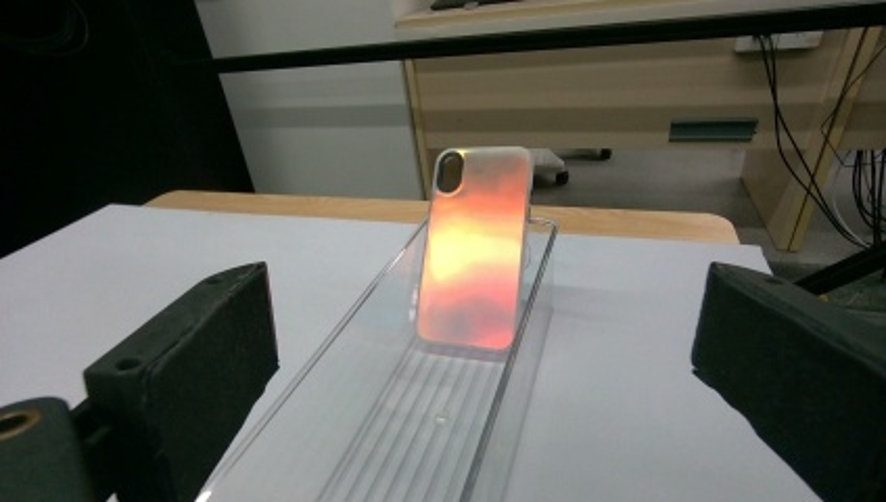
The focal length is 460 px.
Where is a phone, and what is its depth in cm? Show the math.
Pixel: (471, 266)
Edge pixels: (462, 346), (487, 149)
Size in pixels = √((487 - 462)² + (346 - 149)²) = 199 px
Real size ≈ 14.3 cm
Distance from the camera = focal length · real size / size in pixels = 460 · 14.3 / 199 = 33.1 cm
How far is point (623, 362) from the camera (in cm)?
29.6
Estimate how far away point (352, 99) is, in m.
1.545
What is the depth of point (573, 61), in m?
1.285
